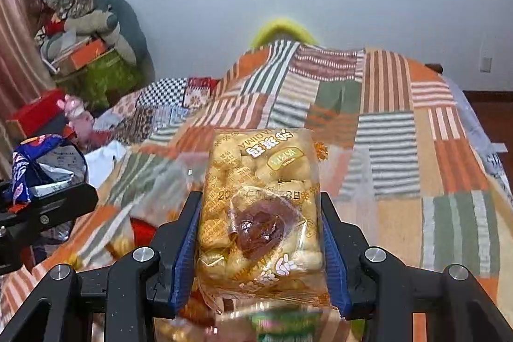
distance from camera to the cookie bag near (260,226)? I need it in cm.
9.5 centimeters
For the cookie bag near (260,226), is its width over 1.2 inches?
yes
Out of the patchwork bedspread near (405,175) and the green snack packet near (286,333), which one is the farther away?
the patchwork bedspread
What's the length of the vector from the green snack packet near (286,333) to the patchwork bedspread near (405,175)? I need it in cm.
30.8 centimeters
